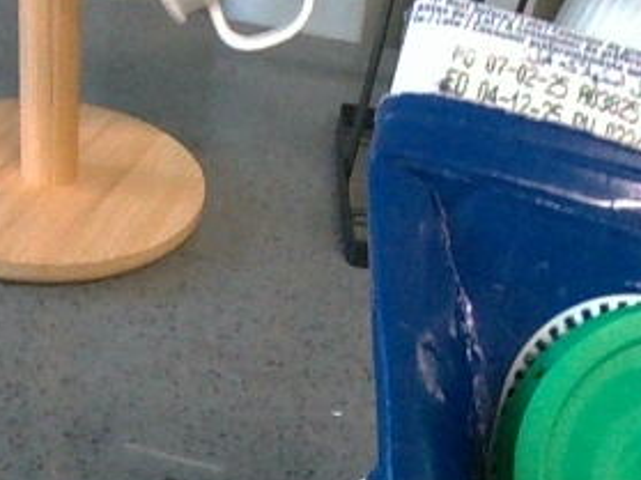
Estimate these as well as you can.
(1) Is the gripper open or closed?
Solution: Can't tell, the gripper isn't clearly visible
(2) How far off is the point at (120, 329) from whoever took this picture (cm)?
Solution: 34.9
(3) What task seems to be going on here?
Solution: Unclear, perhaps handling a carton
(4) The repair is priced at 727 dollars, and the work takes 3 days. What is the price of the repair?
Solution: 727 dollars
(5) Say the depth of the wooden mug tree at (31, 83). I need it in cm.
Solution: 37.2
(6) How far does the camera sit from the point at (476, 127) (cm)?
Solution: 8.6
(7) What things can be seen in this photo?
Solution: Blue carton with green cap, round wooden stand, part of a white cup, black metal frame, grey speckled countertop
